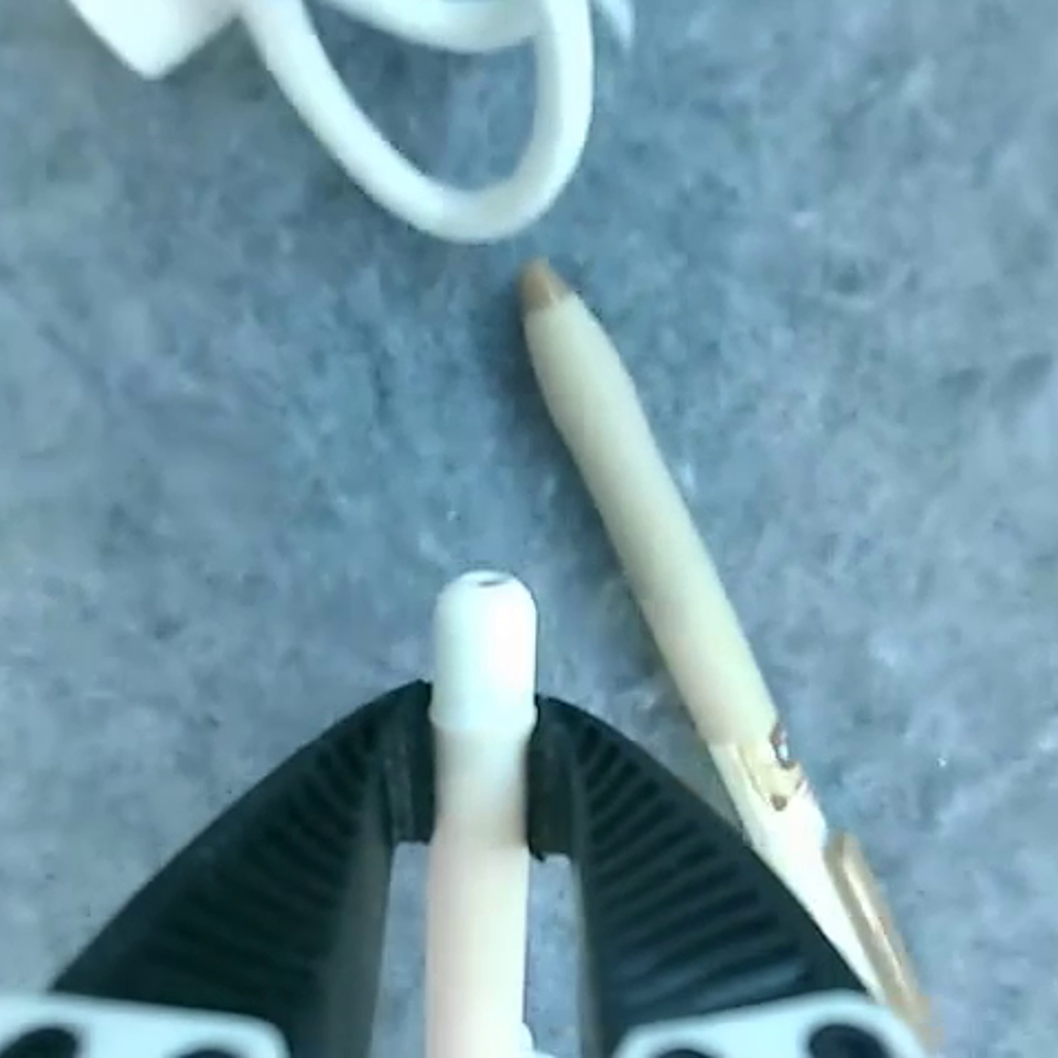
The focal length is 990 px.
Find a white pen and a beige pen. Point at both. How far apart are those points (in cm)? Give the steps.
White pen: at (479, 642), depth ≈ 11.7 cm
Beige pen: at (677, 596), depth ≈ 13.2 cm
Offset in the image plane ≈ 2.6 cm
Depth offset = 13.2 - 11.7 = 1.5 cm
Total distance = √(offset in the image plane² + depth offset²) = √(2.6² + 1.5²) = 3.0 cm
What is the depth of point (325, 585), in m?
0.135
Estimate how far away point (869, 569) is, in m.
0.134
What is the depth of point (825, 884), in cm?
13.8
